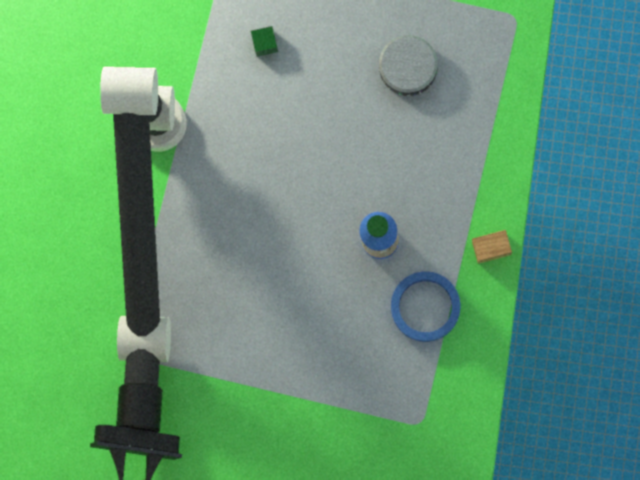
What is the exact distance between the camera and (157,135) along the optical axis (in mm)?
3221

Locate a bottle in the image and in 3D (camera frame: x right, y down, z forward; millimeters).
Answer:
[379, 235], at (82, -6, 3065)

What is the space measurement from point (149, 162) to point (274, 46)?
337 mm

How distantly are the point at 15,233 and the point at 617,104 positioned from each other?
1203mm

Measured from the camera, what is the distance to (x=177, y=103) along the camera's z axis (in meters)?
3.23

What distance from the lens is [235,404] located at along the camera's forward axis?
10.494 ft

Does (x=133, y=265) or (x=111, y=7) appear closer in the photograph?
(x=133, y=265)

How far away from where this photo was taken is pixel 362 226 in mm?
3106

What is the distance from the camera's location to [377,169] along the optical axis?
3.23 meters

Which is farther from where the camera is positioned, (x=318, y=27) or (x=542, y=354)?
(x=542, y=354)

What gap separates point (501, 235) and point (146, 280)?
51.4cm

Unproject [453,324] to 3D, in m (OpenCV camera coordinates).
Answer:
(0.191, 0.121, 3.173)

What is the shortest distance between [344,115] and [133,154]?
0.40m

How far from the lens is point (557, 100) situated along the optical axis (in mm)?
3929

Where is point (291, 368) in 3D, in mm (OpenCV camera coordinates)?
(-41, 185, 3201)

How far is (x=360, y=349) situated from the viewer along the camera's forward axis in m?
3.20

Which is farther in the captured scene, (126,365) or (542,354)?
(542,354)

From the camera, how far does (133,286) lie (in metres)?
3.09
